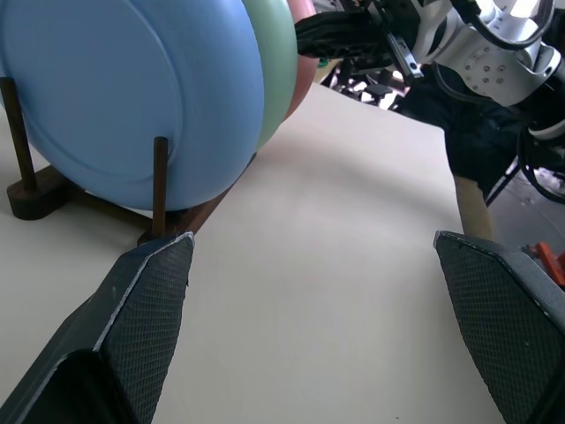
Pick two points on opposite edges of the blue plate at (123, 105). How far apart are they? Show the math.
Actual size ≈ 14.8 cm
Edges: (22, 105), (263, 105)
Size in the image = 263 − 22 = 241 px
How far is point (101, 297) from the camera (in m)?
0.064
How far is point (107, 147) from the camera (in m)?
0.212
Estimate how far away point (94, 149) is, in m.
0.216
